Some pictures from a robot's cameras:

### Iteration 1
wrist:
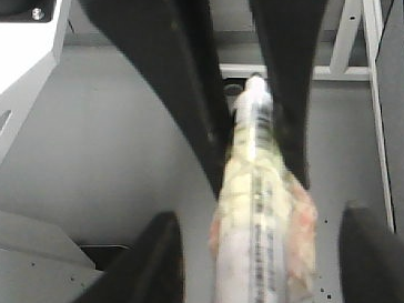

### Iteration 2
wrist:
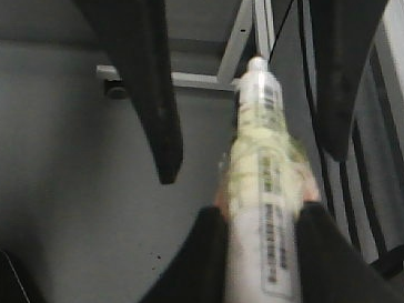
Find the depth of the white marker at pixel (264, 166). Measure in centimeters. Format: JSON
{"result_cm": 12.1}

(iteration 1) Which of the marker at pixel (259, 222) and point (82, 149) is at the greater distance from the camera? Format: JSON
{"result": "point (82, 149)"}

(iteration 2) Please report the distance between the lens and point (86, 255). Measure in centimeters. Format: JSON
{"result_cm": 110.6}

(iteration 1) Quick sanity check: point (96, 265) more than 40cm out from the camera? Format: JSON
{"result": true}

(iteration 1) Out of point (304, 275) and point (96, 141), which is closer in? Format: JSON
{"result": "point (304, 275)"}

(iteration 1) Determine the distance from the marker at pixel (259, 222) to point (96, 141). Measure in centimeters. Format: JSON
{"result_cm": 116.5}

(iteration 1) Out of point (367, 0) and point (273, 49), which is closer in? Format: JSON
{"result": "point (273, 49)"}

